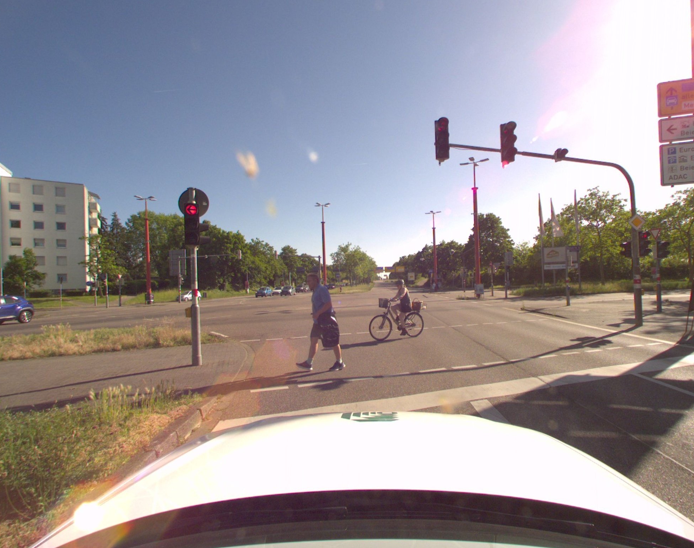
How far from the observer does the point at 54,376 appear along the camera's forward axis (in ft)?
21.6

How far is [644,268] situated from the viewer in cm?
7009

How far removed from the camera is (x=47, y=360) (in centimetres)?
834

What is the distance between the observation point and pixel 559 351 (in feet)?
23.3

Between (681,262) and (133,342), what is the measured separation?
101594mm

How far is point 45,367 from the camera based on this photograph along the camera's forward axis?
24.3ft

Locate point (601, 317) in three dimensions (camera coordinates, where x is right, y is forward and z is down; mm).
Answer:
(10265, 13255, 1719)

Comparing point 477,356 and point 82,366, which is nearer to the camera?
point 477,356

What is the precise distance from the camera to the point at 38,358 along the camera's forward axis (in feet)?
28.2

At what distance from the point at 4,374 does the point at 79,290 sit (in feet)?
210

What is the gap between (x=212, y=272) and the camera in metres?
64.2

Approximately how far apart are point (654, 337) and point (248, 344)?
10890 millimetres

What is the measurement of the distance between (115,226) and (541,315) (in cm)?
9351

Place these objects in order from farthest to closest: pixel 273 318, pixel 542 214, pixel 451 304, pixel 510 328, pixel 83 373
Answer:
pixel 542 214 → pixel 451 304 → pixel 273 318 → pixel 510 328 → pixel 83 373

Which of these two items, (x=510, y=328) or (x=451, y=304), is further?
(x=451, y=304)

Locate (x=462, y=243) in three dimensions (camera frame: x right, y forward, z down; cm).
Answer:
(2451, 7154, -636)

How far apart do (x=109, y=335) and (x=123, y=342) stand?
3.28 ft

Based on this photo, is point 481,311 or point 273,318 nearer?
point 273,318

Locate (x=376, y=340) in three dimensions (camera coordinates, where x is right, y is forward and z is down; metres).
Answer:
(0.86, 9.52, 1.84)

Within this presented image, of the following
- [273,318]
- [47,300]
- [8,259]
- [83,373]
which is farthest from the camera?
[8,259]

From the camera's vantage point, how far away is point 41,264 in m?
57.0

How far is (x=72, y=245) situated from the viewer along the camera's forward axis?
193 feet

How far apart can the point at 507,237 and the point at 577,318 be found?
5403 centimetres
